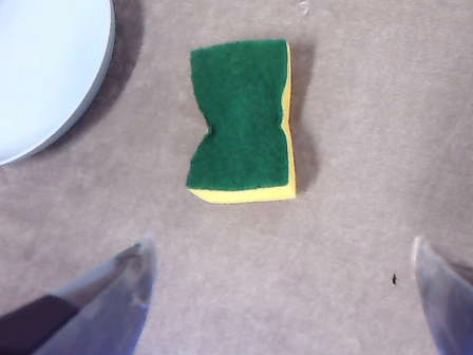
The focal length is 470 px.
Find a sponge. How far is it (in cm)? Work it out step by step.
Pixel: (242, 163)
Edges: (235, 43), (242, 202)
Span in the image = sqrt((242 - 235)**2 + (202 - 43)**2) = 159 px
True span ~ 10.2 cm
Depth = focal length * true span / span in the image = 470 * 10.2 / 159 = 30.2 cm
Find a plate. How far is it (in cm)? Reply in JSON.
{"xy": [29, 20], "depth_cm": 40.0}
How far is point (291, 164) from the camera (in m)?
0.29
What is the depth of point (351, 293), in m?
0.29
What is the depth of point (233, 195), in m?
0.30
